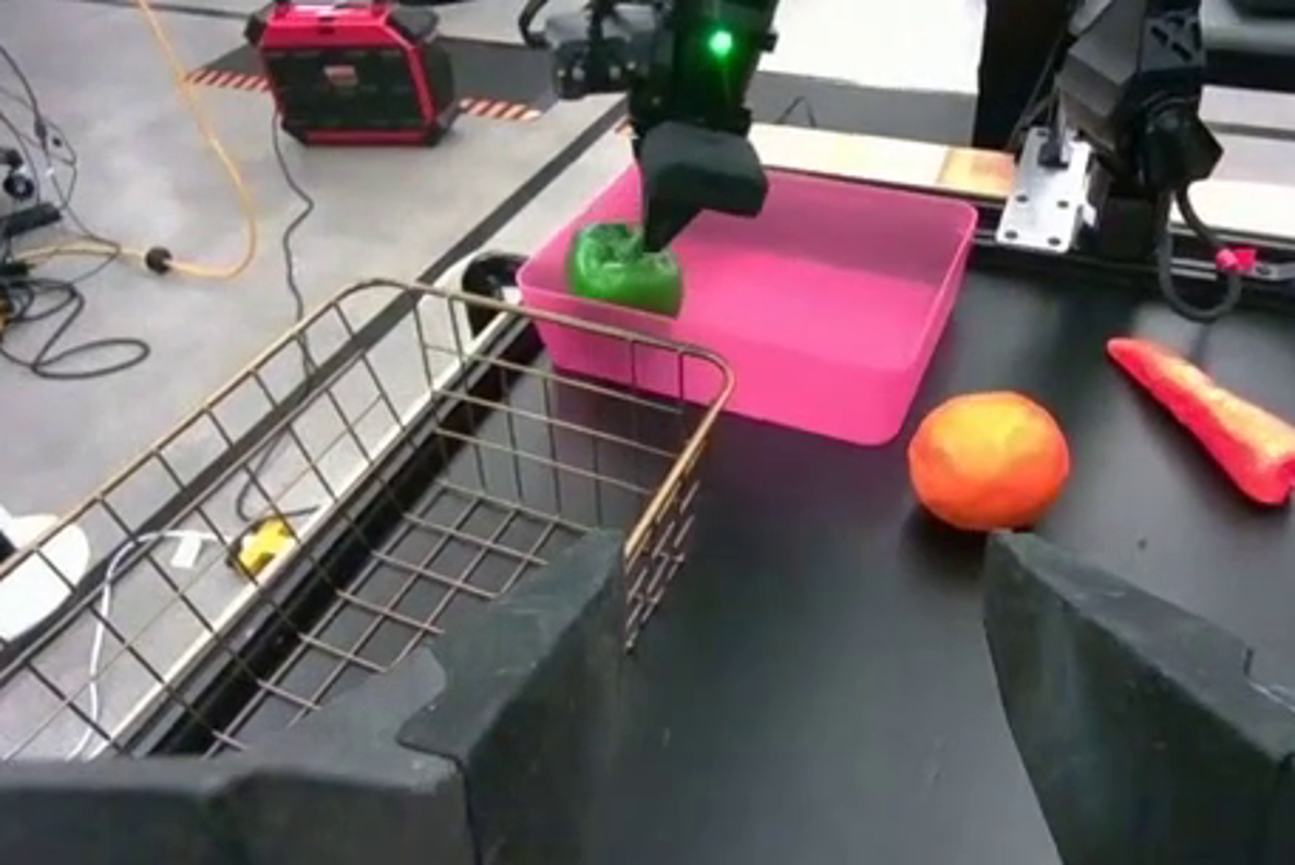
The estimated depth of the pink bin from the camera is 661 millimetres.
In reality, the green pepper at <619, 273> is 51 millimetres wide.
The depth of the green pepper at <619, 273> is 562 millimetres.
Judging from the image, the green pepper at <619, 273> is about 72 millimetres long.
